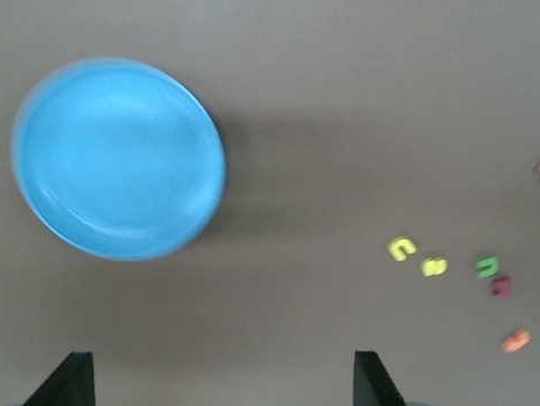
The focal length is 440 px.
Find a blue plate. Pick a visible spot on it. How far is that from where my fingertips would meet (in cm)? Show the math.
Where the fingertips would meet: pixel (225, 361), depth ≈ 16.4 cm
Blue plate: pixel (119, 155), depth ≈ 44.3 cm
Forward = object depth - fingertip depth = 44.3 - 16.4 = 27.9 cm
Right of the fingertips ≈ -12.4 cm
Down from the fingertips ≈ -10.1 cm
Total distance = √(forward² + right² + down²) = √(27.9² + (-12.4)² + (-10.1)²) = 32.2 cm
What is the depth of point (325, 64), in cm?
43.8
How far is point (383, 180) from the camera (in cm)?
48.3
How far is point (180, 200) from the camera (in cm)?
46.0
